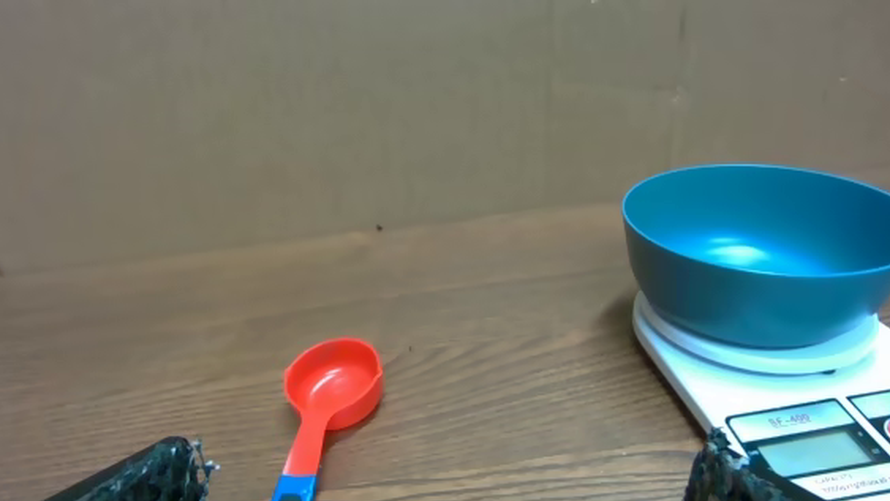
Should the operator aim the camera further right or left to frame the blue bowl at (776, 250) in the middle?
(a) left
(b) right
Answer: (b)
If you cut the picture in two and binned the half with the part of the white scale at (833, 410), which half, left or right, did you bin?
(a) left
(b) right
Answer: (b)
